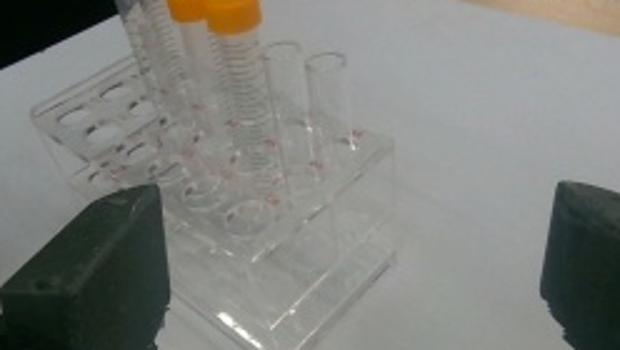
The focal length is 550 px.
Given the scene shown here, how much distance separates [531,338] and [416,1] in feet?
1.072

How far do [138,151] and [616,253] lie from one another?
0.196 metres

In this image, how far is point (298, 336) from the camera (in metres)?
0.221

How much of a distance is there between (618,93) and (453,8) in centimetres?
15.8

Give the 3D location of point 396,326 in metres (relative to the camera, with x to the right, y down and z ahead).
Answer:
(0.037, 0.066, 0.231)

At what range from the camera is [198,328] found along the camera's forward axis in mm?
242

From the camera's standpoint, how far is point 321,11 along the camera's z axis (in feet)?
1.544

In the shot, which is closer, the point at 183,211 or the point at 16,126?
the point at 183,211

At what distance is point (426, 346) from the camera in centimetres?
22.2

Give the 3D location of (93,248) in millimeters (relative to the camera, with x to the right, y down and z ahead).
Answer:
(-30, 10, 76)

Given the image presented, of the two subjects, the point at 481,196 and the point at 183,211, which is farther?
the point at 481,196

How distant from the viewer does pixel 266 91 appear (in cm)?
22.9

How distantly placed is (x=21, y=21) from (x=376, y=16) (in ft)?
1.690

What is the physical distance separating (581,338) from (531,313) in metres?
0.150

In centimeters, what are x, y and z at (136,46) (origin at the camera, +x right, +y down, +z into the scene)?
(-8.4, -6.2, 27.0)

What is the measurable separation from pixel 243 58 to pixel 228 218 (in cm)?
6.4

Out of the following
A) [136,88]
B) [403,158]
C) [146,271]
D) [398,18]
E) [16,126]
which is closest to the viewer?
[146,271]

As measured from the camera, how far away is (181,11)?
218mm

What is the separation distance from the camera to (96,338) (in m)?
0.071

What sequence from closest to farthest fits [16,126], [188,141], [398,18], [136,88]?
[188,141] → [136,88] → [16,126] → [398,18]

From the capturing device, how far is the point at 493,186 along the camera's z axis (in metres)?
0.289

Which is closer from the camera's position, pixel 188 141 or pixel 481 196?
pixel 188 141

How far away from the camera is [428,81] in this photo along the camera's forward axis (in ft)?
1.226
